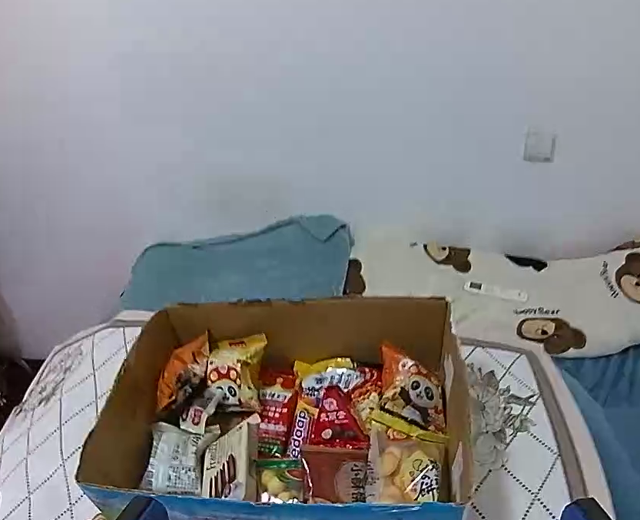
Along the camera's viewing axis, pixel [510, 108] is 1.08 meters out.
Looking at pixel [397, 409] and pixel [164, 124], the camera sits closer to pixel [397, 409].
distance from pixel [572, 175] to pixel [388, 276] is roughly 0.57 meters
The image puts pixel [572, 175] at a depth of 1.11 meters.
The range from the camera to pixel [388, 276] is 1.24 meters.
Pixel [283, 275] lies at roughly 1.30 meters from the camera.
